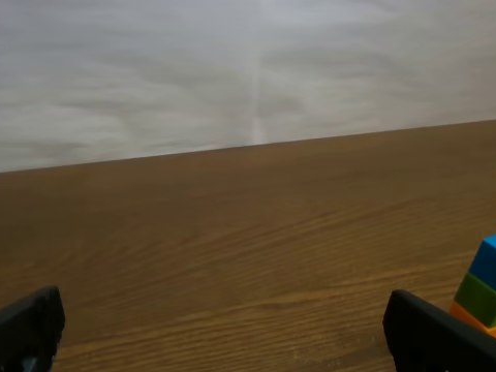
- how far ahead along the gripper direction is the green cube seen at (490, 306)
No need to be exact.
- Around 12 cm forward.
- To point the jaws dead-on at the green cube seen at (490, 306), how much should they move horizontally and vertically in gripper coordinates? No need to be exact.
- Shift 19 cm to the right and 11 cm down.
